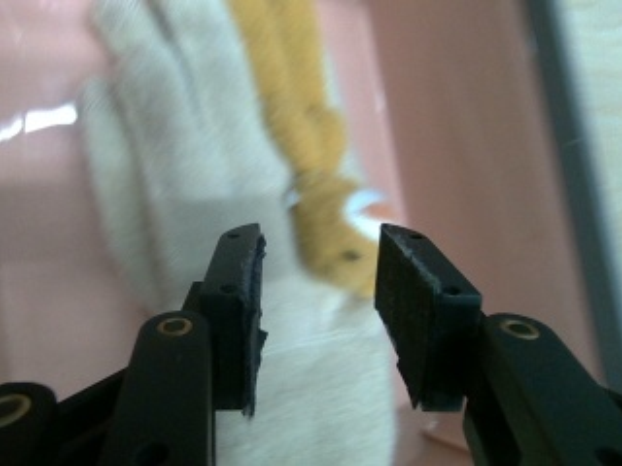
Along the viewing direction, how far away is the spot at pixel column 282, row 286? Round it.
About 5 inches.

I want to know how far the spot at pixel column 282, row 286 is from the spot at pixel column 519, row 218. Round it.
About 4 inches.

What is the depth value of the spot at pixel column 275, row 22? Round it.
About 7 inches.

